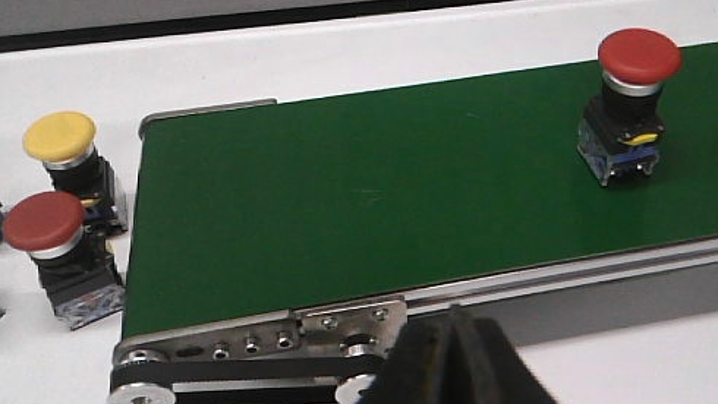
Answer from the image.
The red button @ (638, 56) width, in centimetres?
3.7 centimetres
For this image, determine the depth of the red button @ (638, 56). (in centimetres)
Its depth is about 33.1 centimetres.
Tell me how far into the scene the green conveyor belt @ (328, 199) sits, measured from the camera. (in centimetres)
37.9 centimetres, roughly.
